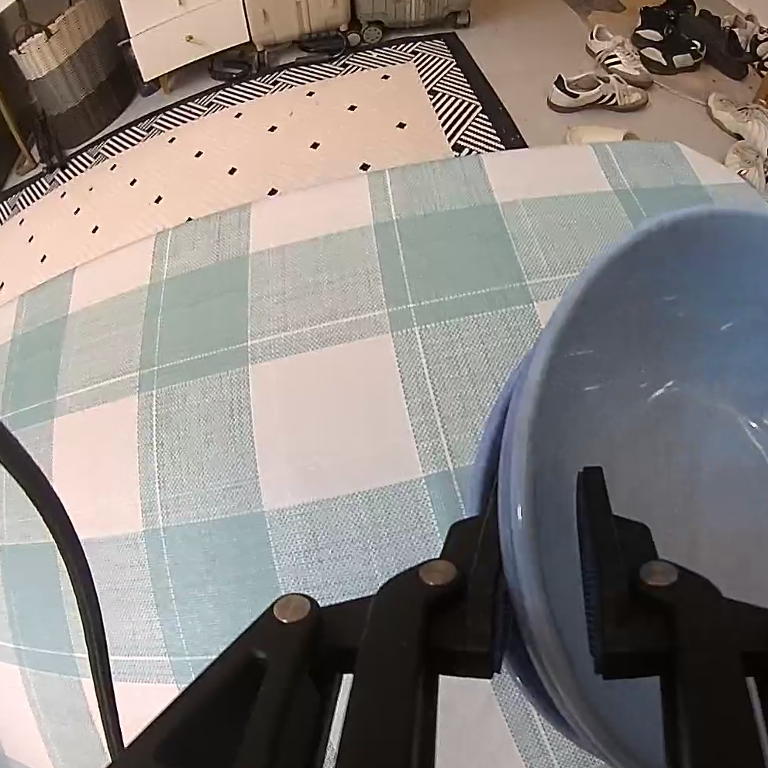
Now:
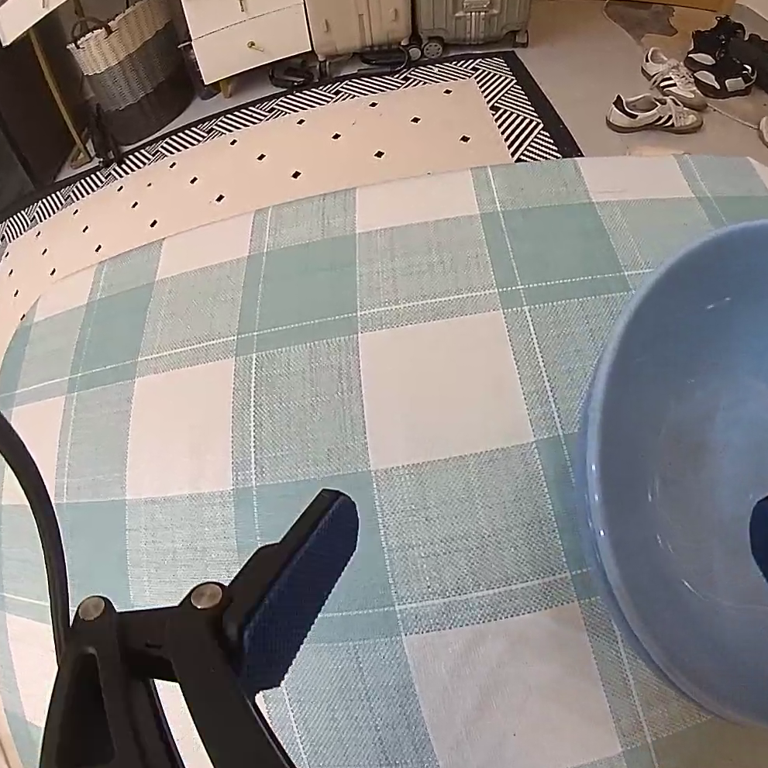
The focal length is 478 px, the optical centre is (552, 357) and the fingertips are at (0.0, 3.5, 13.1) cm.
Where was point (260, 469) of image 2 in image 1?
[165, 510]
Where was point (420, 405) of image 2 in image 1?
[308, 441]
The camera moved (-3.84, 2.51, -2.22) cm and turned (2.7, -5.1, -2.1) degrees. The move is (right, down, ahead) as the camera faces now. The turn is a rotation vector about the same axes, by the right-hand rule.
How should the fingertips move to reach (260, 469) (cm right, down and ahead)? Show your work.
In image 1: (165, 510)
Lens distortion: too large to triangulate
Estimated depth ≈ 23.0 cm
Right of the camera ≈ -16.7 cm
Down from the camera ≈ 6.4 cm
Offset = (right, down, depth) - fingertips = (-16.7, 6.4, 23.0) - (0.0, 3.5, 13.1) = (-16.7, 2.9, 9.9) cm
Between the fingers? no
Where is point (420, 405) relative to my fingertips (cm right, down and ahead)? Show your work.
In image 1: (308, 441)
Lens distortion: too large to triangulate
Estimated depth ≈ 26.3 cm
Right of the camera ≈ -7.5 cm
Down from the camera ≈ 2.8 cm
Offset = (right, down, depth) - fingertips = (-7.5, 2.8, 26.3) - (0.0, 3.5, 13.1) = (-7.5, -0.7, 13.2) cm
Between the fingers? no
